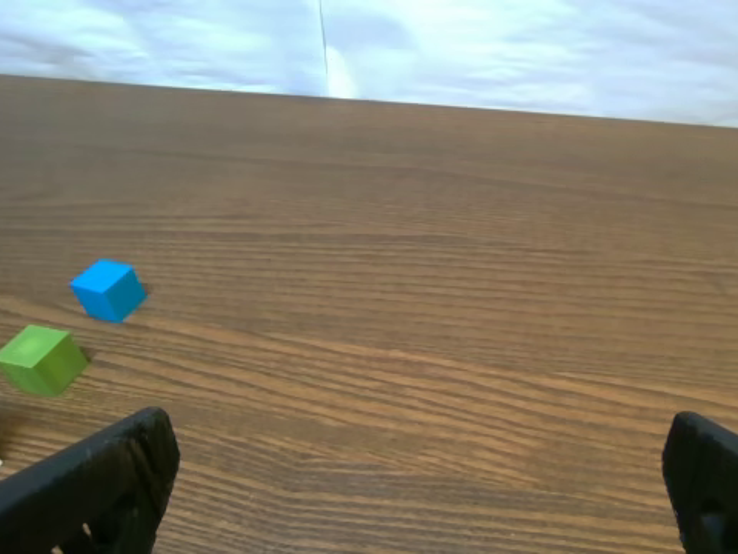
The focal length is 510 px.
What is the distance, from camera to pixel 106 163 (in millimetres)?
505

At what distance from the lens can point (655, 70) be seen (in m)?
0.489

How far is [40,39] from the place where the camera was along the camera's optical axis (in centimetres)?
67.1

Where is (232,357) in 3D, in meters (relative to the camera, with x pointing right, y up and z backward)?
(-0.079, -0.047, -0.303)

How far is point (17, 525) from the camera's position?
0.224ft

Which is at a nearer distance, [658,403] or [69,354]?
[658,403]

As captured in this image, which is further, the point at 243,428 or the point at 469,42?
the point at 469,42

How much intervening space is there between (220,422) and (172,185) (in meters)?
0.269

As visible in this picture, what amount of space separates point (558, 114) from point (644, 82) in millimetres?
91

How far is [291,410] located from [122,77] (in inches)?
23.11

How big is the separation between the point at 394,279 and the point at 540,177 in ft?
0.619

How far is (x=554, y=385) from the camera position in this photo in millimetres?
271

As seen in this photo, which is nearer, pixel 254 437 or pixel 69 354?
pixel 254 437

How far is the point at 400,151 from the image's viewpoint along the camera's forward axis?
1.619ft

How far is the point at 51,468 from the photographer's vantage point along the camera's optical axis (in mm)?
80

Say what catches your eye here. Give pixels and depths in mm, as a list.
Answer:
- whitish wall (618, 46): 486 mm

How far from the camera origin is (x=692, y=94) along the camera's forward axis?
49.4cm

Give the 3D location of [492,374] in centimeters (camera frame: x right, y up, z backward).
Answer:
(7.0, -5.5, -27.9)
